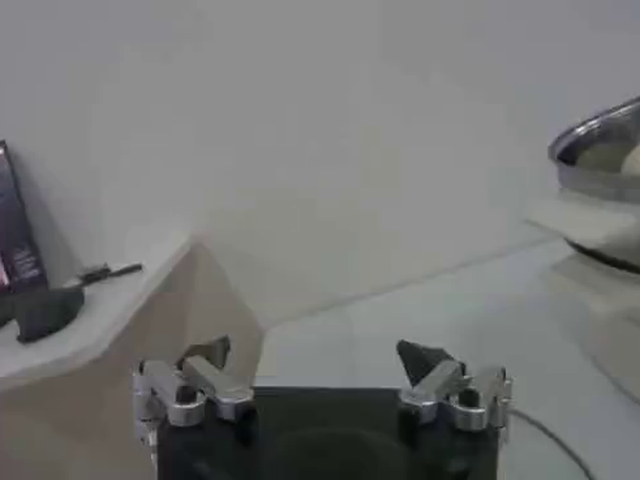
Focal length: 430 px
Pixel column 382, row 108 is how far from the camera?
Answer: 655 mm.
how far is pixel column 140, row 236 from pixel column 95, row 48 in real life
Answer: 302 mm.
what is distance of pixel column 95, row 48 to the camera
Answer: 645 mm.
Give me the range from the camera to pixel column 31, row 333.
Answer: 455 mm.
